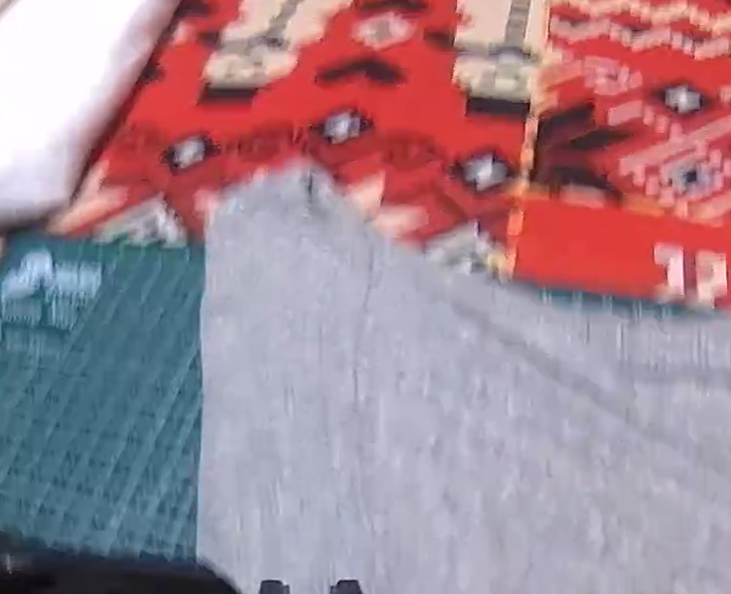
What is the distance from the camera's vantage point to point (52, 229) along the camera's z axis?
12.05 inches

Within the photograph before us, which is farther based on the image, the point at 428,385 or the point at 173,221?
the point at 173,221

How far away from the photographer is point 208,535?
0.621 feet

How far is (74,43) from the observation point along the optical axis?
1.181ft

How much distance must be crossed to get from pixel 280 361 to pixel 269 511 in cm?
4.6

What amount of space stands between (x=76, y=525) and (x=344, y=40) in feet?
0.915

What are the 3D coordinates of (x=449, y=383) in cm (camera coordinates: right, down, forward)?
(2.4, 2.4, 20.5)

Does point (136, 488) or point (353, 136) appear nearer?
point (136, 488)

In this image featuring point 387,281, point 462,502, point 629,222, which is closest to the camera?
point 462,502

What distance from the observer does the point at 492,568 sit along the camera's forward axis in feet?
0.565

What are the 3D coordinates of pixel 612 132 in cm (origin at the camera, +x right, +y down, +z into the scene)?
(10.6, -7.3, 30.1)

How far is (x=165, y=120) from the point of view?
0.349 metres

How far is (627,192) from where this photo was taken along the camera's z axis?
0.275m

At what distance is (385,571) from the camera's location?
0.575 ft

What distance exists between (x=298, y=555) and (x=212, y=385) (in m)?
0.059

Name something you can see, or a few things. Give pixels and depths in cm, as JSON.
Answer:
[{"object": "green cutting mat", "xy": [72, 414], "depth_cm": 23.4}, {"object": "red patterned blanket", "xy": [727, 96], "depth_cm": 31.3}, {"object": "grey garment", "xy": [579, 452], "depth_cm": 18.8}]

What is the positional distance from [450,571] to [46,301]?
0.190 meters

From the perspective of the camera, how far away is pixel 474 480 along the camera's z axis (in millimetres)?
187
